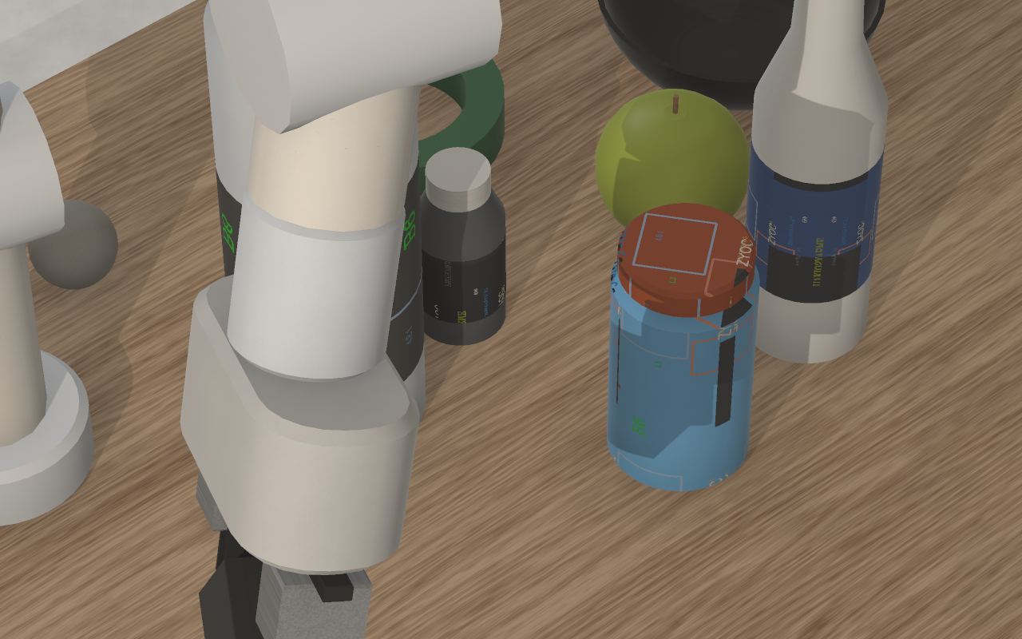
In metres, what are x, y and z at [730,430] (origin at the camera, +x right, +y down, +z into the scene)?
(0.098, 0.049, 1.536)

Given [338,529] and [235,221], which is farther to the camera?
[235,221]

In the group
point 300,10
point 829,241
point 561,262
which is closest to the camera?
point 300,10

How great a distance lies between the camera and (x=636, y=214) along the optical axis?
163.9 cm

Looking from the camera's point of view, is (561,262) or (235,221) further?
(561,262)

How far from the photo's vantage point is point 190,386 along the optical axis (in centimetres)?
117.7

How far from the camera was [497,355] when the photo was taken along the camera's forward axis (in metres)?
1.621

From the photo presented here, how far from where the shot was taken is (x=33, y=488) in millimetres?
1532

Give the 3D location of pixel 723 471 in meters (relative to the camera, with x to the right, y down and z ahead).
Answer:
(0.096, 0.069, 1.553)

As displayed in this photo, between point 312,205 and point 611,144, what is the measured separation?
0.558m

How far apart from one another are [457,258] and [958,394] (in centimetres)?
24.2

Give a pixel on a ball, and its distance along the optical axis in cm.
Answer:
[77, 248], 162.3 cm

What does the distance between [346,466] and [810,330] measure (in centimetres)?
53.3

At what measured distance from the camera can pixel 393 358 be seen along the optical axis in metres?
1.536

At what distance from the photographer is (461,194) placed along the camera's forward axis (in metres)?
1.565

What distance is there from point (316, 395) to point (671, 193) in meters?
0.532

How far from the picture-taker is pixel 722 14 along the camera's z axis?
5.863 feet

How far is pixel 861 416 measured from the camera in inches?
62.72
